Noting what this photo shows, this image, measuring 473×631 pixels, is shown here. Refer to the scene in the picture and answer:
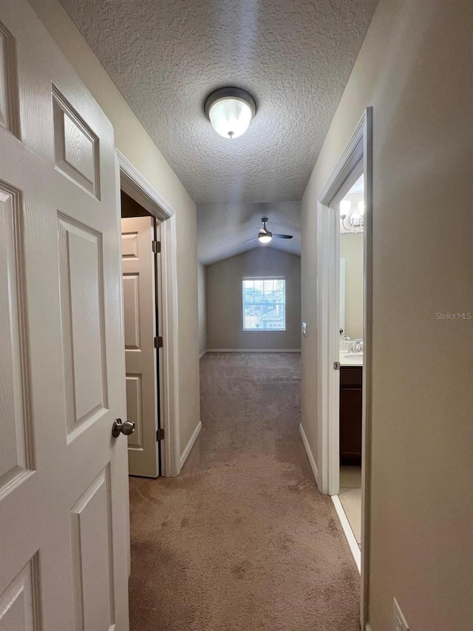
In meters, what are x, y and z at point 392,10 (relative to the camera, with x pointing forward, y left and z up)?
(0.85, -0.47, 0.91)

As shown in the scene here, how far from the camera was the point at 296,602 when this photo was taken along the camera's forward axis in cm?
126

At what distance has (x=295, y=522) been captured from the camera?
1.74 meters

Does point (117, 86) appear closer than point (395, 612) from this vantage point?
No

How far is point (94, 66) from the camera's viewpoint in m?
1.13

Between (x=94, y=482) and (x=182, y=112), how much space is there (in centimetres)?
170

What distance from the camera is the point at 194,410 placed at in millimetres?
2783

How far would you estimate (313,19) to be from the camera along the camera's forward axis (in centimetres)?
99

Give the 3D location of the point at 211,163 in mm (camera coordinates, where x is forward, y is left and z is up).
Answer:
(2041, 184, 1097)

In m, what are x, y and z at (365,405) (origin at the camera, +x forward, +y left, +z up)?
(1.12, -0.51, -0.35)

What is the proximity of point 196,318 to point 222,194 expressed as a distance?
124 cm

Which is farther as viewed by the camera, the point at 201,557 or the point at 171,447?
the point at 171,447

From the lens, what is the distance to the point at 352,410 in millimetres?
2174

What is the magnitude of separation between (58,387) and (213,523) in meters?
1.54

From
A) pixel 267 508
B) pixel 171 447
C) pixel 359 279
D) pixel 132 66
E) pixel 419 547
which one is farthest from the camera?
pixel 359 279

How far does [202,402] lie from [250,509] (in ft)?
6.87

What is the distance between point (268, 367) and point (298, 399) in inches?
77.9

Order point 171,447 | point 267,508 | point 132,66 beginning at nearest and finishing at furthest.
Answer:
point 132,66, point 267,508, point 171,447

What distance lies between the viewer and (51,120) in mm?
695

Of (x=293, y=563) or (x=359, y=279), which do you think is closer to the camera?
(x=293, y=563)

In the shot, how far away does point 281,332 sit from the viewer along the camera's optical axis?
7707 mm

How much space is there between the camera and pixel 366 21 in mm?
1000

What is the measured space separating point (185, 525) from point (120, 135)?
218 cm
